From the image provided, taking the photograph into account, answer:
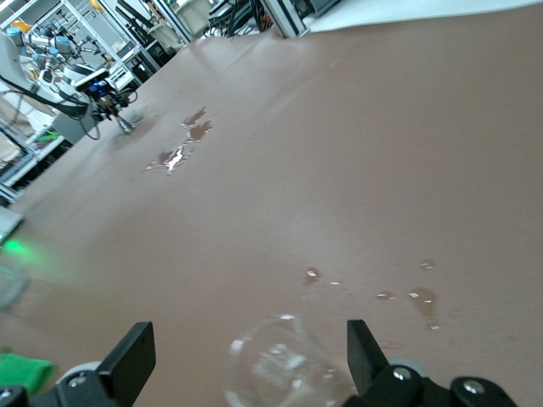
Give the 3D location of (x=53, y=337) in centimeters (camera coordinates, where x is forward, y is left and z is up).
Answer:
(44.1, 29.8, -18.0)

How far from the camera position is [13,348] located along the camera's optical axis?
0.49 m

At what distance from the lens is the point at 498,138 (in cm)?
24.7

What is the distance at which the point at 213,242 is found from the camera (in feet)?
1.22

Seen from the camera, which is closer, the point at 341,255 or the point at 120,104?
the point at 341,255

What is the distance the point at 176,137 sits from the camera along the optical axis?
72.5 centimetres

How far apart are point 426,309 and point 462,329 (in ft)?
0.07

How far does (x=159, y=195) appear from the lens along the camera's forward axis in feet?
1.82

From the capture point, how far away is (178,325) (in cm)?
31.4

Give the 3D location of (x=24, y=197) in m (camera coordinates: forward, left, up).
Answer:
(1.472, 1.129, 0.035)

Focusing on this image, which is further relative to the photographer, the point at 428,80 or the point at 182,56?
the point at 182,56

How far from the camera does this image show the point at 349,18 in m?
0.62

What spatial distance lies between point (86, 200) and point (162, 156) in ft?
0.91

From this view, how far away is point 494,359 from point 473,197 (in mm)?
109

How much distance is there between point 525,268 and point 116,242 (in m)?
0.53

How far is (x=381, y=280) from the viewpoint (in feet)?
0.74

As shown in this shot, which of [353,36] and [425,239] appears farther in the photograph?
[353,36]
